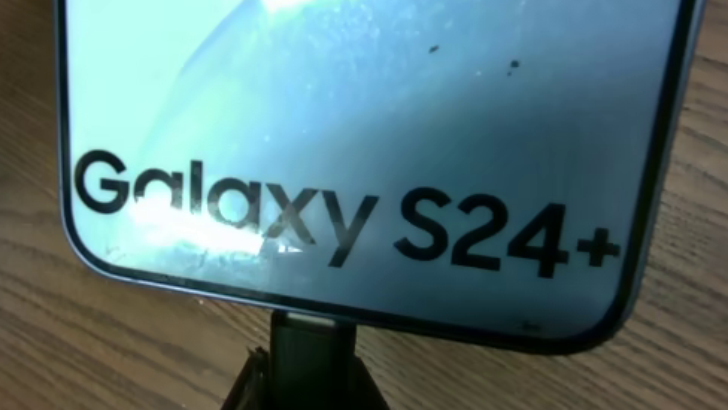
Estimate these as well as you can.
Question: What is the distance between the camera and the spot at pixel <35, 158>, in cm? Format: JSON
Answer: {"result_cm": 22.6}

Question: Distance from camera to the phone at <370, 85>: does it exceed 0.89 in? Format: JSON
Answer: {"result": true}

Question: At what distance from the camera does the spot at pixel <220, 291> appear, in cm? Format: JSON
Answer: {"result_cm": 6.4}

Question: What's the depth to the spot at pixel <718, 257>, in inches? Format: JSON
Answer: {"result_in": 5.9}

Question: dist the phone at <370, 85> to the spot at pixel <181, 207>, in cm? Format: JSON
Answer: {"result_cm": 2.9}

